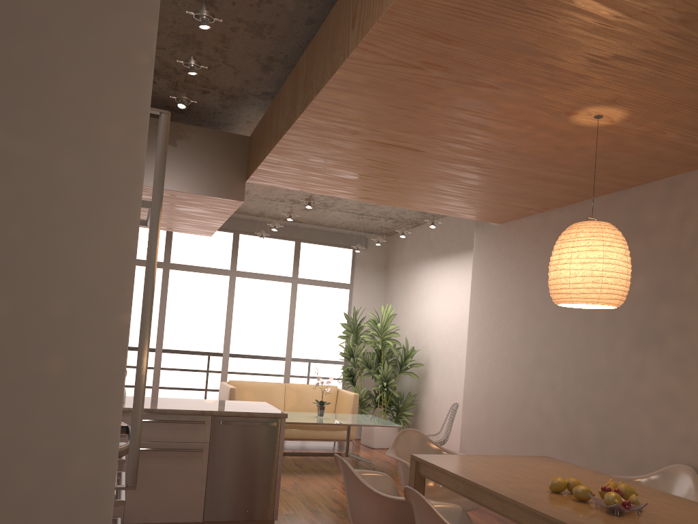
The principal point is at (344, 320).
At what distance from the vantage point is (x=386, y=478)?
3645 millimetres

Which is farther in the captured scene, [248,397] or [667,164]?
[248,397]

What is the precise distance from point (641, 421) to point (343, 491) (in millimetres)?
2905

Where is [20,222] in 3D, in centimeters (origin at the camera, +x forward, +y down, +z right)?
(87, -14, -47)

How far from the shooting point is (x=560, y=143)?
3706mm

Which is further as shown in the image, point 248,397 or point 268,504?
point 248,397

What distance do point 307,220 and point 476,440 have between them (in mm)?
4915

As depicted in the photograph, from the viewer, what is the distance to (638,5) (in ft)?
7.30

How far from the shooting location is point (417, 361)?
9077 millimetres

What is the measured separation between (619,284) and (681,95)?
37.5 inches

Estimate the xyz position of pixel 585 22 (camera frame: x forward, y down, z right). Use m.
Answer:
(2.37, -1.17, 0.95)

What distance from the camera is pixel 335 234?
1012 centimetres

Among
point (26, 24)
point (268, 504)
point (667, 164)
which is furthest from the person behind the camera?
point (268, 504)

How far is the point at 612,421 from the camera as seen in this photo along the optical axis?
4473 millimetres

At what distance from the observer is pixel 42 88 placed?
0.88m

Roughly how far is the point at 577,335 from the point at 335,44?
3.09 metres

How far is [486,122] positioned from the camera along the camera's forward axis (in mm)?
3461

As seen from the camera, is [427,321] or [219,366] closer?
[427,321]

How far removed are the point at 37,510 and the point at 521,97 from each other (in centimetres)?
296

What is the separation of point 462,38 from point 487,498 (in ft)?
6.97

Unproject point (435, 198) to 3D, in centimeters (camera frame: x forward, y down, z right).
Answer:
(526, -107, 80)

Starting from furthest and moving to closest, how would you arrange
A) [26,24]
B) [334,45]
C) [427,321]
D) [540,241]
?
[427,321]
[540,241]
[334,45]
[26,24]

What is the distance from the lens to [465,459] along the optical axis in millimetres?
3699
